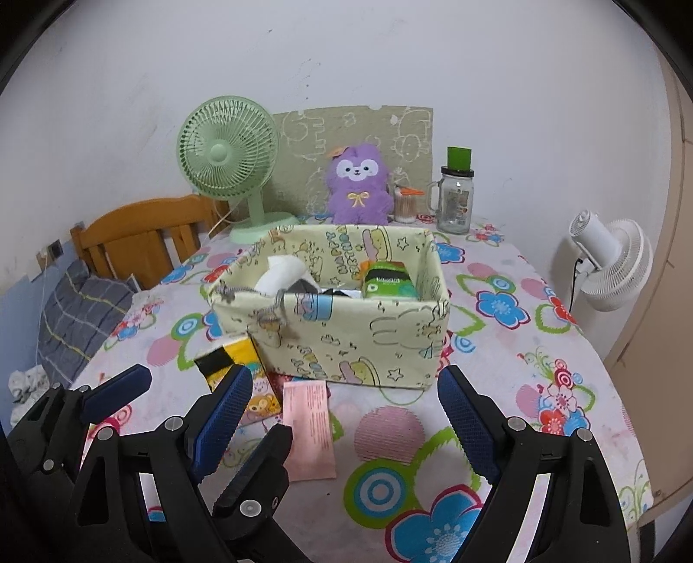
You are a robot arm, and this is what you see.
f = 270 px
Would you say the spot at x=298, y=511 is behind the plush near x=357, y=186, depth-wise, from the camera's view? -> no
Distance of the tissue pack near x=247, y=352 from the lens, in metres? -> ~0.194 m
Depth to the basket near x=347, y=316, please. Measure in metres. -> ~0.187 m
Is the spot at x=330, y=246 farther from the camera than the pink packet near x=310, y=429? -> yes
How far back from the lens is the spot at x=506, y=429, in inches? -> ~2.5 in
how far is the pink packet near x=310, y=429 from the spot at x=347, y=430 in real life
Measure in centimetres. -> ~3.1 cm
